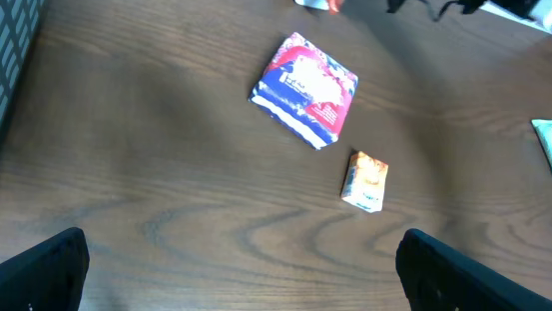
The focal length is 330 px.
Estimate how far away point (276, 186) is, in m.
0.445
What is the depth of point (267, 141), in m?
0.464
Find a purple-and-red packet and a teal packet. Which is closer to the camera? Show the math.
Purple-and-red packet: at (304, 87), depth ≈ 46.4 cm
Teal packet: at (542, 125), depth ≈ 73.0 cm
Compare the depths: 46.4 < 73.0
Answer: purple-and-red packet
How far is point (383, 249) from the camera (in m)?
0.474
